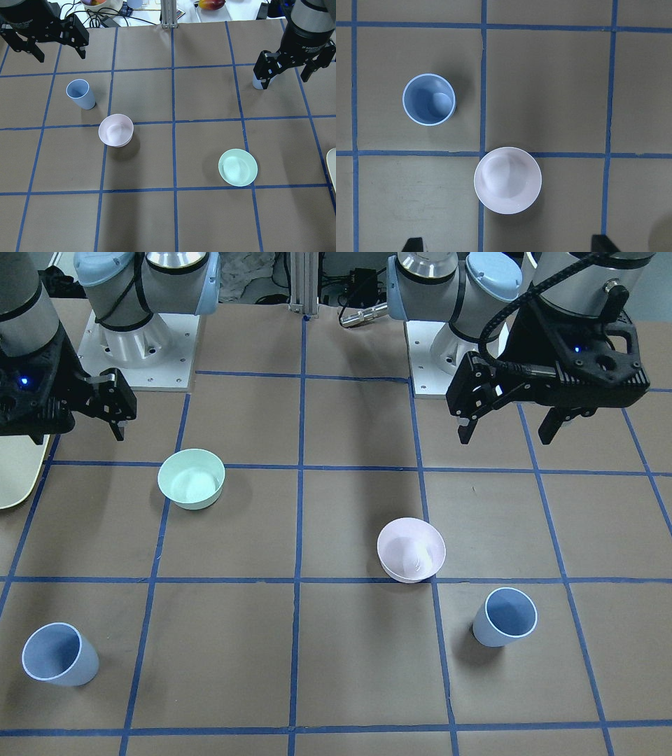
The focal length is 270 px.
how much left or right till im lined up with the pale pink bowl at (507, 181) Right: 30 millimetres.
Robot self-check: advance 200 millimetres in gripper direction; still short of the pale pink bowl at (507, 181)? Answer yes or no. Yes.
